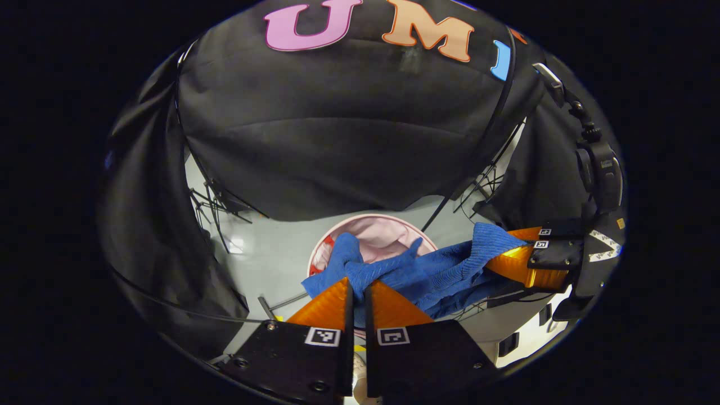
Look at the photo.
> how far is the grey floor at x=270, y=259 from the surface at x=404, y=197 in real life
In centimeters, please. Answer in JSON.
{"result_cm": 74.5}
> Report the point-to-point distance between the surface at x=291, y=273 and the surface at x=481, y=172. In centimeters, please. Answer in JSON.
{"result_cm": 101.5}
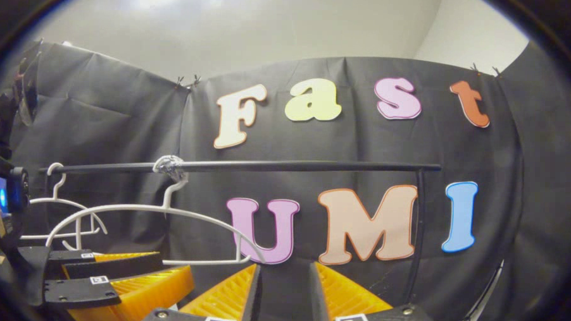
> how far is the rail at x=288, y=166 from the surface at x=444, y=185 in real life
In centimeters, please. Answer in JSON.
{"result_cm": 63.3}
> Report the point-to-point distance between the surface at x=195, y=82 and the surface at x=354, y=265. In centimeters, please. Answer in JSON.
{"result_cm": 139.9}
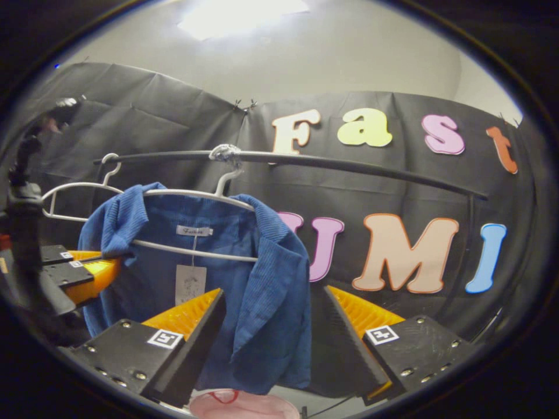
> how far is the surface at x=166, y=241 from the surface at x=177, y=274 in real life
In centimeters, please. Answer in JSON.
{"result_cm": 5.9}
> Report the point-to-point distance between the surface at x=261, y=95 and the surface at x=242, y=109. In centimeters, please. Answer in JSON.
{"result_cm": 17.7}
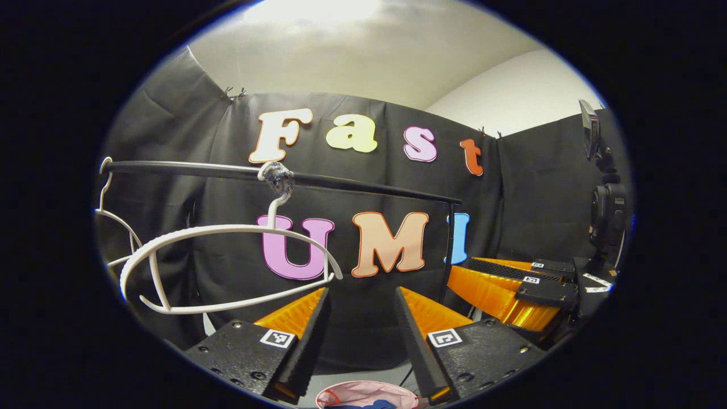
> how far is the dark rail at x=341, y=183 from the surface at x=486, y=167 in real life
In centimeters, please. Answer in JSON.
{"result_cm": 110.0}
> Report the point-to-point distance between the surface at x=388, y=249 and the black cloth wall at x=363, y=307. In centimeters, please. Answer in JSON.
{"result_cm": 28.6}
